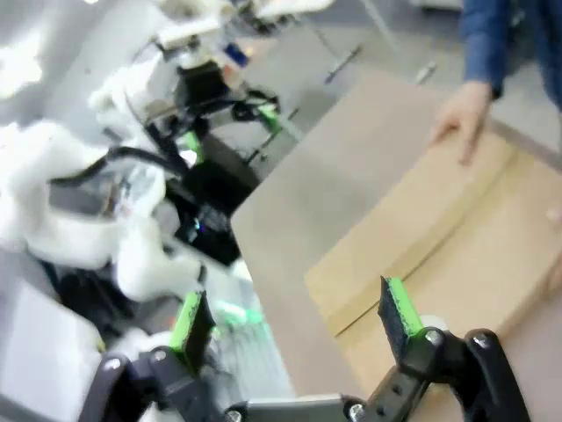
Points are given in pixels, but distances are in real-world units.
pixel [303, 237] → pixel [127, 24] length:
559.7 cm
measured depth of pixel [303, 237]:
67.6 cm
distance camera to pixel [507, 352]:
30.4 cm
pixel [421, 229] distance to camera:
37.5 cm
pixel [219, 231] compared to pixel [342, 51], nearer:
pixel [219, 231]
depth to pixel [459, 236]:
33.2 cm
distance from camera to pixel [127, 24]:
429.6 cm
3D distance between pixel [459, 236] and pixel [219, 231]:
191.6 cm
